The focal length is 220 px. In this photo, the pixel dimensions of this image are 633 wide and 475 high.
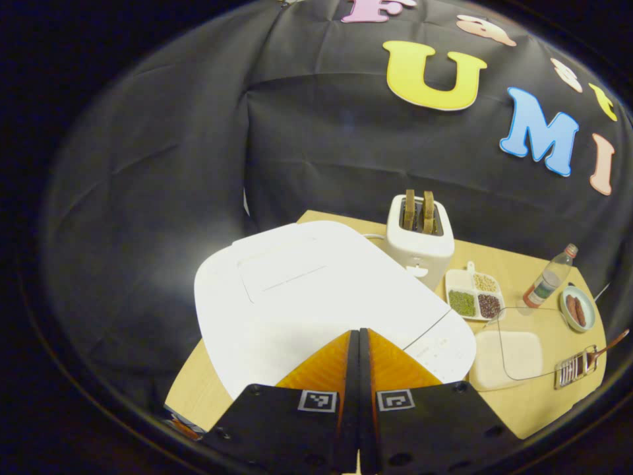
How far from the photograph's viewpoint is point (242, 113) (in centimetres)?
64.1

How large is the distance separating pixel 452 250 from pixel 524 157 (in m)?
0.553

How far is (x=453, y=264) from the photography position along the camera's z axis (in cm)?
52.3

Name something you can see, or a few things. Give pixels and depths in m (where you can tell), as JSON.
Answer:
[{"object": "white rice cooker", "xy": [315, 297]}, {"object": "white toaster", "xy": [419, 237], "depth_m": 0.368}]

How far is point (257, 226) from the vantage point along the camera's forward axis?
1000 millimetres

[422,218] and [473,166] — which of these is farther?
[473,166]

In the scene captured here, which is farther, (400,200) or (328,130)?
(328,130)

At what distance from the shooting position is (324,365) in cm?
9.9

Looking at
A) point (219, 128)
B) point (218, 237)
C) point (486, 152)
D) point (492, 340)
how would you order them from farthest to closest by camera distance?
point (218, 237) > point (219, 128) > point (486, 152) > point (492, 340)

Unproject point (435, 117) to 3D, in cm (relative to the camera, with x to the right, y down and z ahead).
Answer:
(34.4, -43.2, 47.2)

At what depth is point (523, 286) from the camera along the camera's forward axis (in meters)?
0.390

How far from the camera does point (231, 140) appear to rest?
66.4 centimetres

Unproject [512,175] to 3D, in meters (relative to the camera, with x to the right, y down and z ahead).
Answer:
(0.649, -0.253, 0.449)

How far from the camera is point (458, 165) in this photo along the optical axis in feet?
1.740

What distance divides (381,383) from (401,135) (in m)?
0.697

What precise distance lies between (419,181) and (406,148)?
137 mm

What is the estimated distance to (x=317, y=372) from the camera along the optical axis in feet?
0.301

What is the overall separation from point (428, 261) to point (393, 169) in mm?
423
